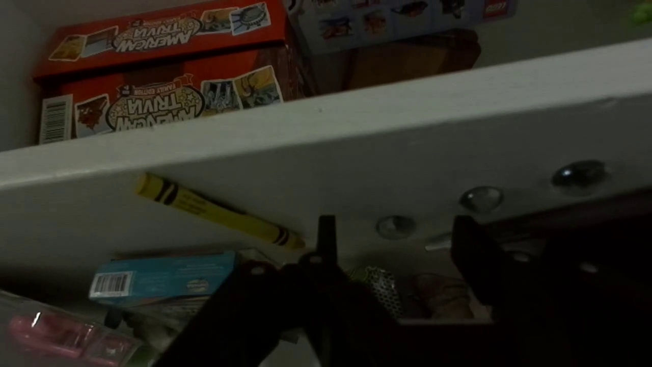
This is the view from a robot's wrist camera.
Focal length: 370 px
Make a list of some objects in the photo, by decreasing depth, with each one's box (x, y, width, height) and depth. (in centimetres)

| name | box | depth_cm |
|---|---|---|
| brown box | [343, 30, 138, 60] | 40.0 |
| red trivia game box | [33, 0, 281, 144] | 35.4 |
| purple lego box | [285, 0, 232, 55] | 34.2 |
| blue box | [89, 251, 148, 79] | 19.4 |
| yellow crayon | [137, 174, 168, 75] | 14.5 |

